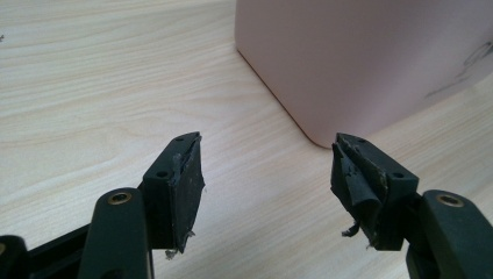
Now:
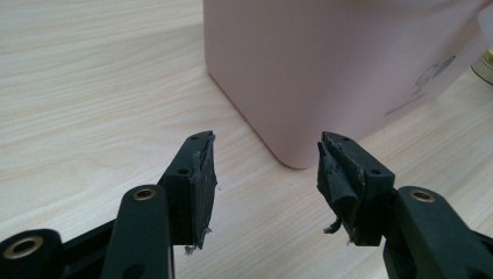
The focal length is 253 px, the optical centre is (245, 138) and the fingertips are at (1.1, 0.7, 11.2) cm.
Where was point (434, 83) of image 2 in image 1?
[481, 64]
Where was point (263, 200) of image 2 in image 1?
[293, 178]
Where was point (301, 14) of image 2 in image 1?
out of view
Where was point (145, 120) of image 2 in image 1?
[174, 92]
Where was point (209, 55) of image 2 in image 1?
[238, 32]
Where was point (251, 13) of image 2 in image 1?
out of view
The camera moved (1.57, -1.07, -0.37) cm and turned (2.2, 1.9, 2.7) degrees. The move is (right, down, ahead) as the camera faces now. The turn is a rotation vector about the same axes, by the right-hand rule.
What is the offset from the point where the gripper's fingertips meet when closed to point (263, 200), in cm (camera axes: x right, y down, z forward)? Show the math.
Same point in image 1: (293, 178)
Lens distortion: small
With the camera's turn undone = (293, 178) rotated by (-2.2, -1.9, -2.7) degrees = (287, 186)
Shift in x = 287 - 263 = 24 px
Pixels from centre = 287 - 245 = 42 px
Depth = (focal length · move right - pixels from centre · move ahead) / shift = (253 · 1.57 - 42 · (-0.37)) / 24 = (397.21 - (-15.54)) / 24 = 412.75 / 24 = 17.2 cm
Right of the camera = (x - centre x) · depth / focal length = (263 - 245) · 17.2 / 253 = 1.2 cm
Down from the camera = (y - centre y) · depth / focal length = (200 - 138) · 17.2 / 253 = 4.2 cm
Offset = (right, down, depth) - fingertips = (1.2, 4.2, 17.2) - (1.1, 0.7, 11.2) = (0.1, 3.5, 6.0) cm
If I closed now, would that point be between the fingertips? no
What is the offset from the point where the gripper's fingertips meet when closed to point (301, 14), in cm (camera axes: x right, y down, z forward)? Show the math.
Same point in image 1: out of view, so can't triangulate
Depth ≈ 11.8 cm
Right of the camera = (x - centre x) · depth / focal length = (301 - 245) · 11.8 / 253 = 2.6 cm
Down from the camera = (y - centre y) · depth / focal length = (14 - 138) · 11.8 / 253 = -5.8 cm
Offset = (right, down, depth) - fingertips = (2.6, -5.8, 11.8) - (1.1, 0.7, 11.2) = (1.5, -6.5, 0.6) cm
If I closed now, would that point be between the fingertips? no
